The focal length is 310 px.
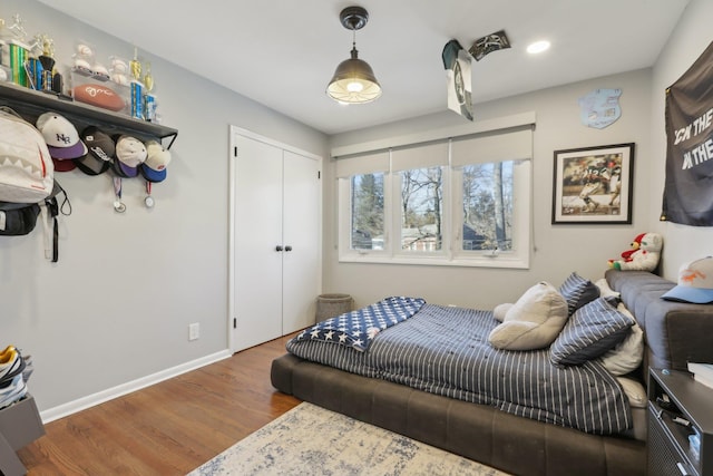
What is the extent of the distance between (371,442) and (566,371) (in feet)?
3.51

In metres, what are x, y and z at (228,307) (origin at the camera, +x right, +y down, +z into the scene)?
(-1.20, 0.65, 2.96)

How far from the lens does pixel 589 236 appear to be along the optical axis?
2.72m

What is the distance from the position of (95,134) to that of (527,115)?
3.42 m

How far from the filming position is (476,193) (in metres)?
3.31

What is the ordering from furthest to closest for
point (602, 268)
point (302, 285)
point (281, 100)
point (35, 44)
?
point (302, 285) → point (281, 100) → point (602, 268) → point (35, 44)

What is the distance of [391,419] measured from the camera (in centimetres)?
180

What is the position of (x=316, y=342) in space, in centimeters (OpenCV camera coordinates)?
(-28, 73, 220)

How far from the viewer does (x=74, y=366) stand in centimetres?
201

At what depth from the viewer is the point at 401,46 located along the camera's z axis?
2.25 m

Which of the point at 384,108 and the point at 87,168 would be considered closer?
the point at 87,168

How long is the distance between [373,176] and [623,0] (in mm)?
2587

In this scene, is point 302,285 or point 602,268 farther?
point 302,285

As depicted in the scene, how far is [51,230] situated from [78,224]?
14cm

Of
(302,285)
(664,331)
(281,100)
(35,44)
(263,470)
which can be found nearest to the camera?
(664,331)

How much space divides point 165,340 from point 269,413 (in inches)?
43.5

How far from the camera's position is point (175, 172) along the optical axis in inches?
99.7

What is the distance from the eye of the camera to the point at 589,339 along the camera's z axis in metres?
1.52

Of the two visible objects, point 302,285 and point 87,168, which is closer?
point 87,168

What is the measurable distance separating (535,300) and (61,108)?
3.12 metres

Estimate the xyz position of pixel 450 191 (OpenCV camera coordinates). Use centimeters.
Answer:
(102, -51, 341)

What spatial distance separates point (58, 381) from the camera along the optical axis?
6.37 ft

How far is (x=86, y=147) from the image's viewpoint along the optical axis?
1.95 m
